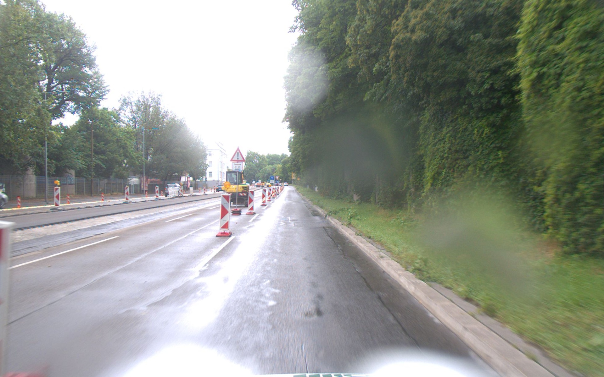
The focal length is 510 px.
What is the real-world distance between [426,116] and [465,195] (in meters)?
3.25

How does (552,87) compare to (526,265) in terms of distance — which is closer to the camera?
(526,265)

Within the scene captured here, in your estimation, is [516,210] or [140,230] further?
[140,230]

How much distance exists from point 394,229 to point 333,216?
29.9 feet

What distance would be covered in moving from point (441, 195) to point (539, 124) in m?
6.52

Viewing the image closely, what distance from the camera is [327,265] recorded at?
1006 centimetres

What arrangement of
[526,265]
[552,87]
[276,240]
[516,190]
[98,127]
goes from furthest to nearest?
[98,127] → [276,240] → [516,190] → [552,87] → [526,265]

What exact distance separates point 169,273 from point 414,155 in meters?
12.4

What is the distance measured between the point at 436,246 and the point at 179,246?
6662mm

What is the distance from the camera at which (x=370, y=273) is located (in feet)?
30.9

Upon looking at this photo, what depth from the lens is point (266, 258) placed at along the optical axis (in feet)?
36.1

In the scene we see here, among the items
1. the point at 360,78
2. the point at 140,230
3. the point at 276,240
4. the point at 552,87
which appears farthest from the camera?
the point at 360,78

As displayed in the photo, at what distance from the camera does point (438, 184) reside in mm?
15223

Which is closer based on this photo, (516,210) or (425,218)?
(516,210)

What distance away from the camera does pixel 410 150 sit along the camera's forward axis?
1967cm

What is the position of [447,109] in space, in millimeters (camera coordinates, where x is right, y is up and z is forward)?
(3936, 2039, 14221)

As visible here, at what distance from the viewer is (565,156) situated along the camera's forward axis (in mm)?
8009

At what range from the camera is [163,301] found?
6968mm

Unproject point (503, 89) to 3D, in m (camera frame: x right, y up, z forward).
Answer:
(4.90, 2.29, 12.68)

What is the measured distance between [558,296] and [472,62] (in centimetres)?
835

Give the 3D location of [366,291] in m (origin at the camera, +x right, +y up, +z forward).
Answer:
(0.88, -1.49, 7.49)

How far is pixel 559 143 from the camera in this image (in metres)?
8.20

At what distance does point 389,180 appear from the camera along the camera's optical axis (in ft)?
79.5
